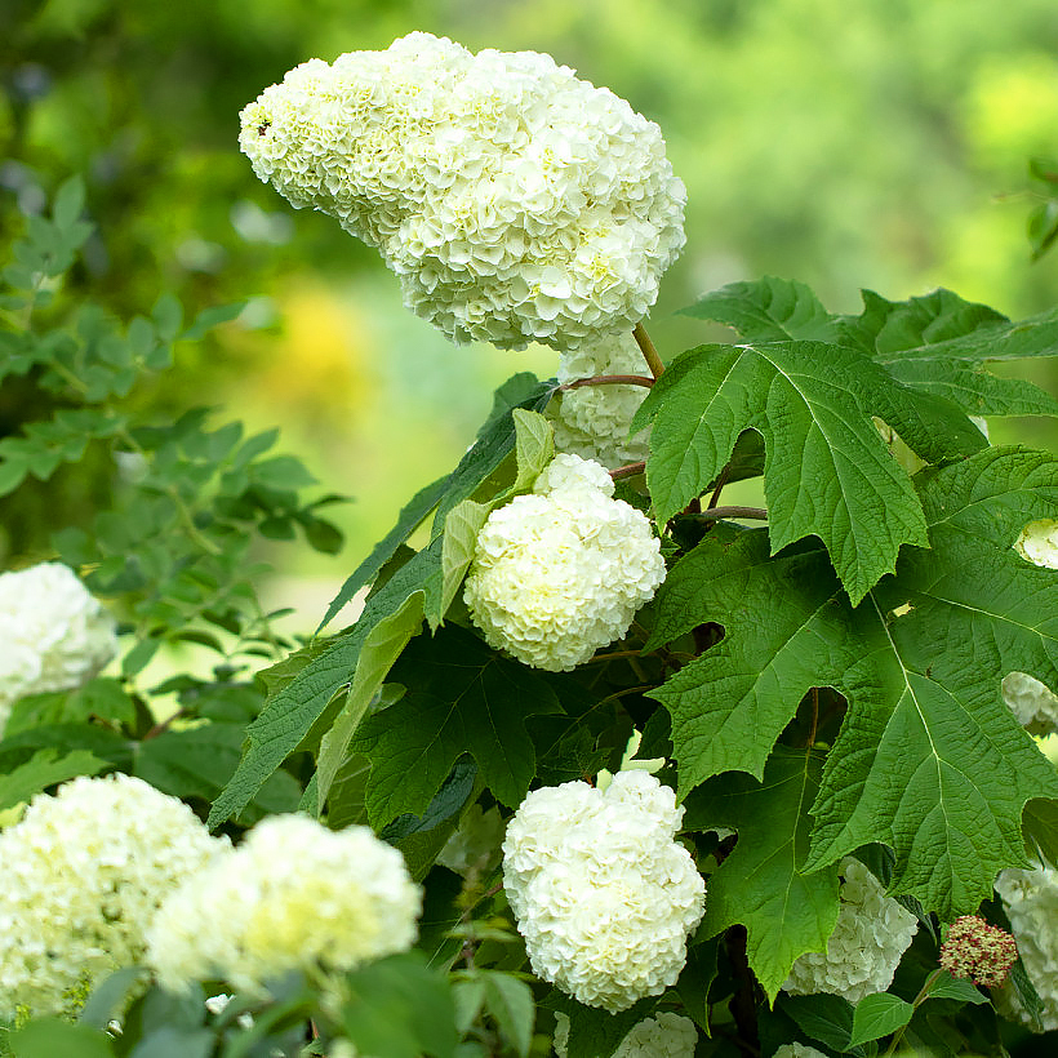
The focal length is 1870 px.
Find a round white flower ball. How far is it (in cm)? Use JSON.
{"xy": [479, 183], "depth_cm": 97.2}
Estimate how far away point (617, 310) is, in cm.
98.4
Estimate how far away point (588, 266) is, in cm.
97.1
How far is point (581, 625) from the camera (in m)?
0.924
